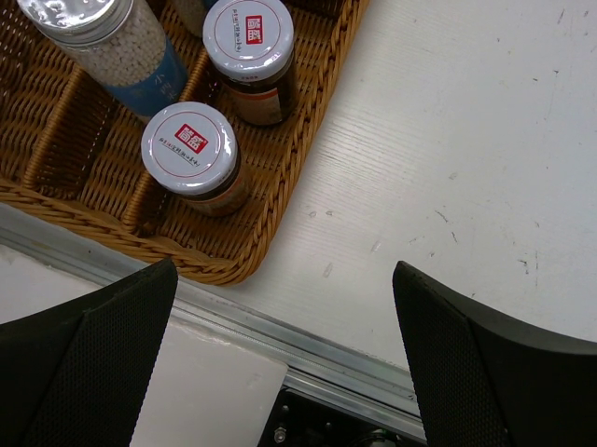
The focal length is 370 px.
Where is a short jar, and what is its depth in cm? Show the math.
Location: (189, 146)
Opposite edges: (153, 177), (237, 145)
Apparent span = sqrt((237 - 153)^2 + (177 - 145)^2) = 90 px
Real span: about 5.7 cm
Depth = focal length * real span / apparent span = 370 * 5.7 / 90 = 23.4 cm
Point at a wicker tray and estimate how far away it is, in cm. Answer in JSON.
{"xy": [73, 172], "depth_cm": 31.7}
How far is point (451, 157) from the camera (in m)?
0.34
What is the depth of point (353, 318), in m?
0.33
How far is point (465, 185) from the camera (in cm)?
33.5
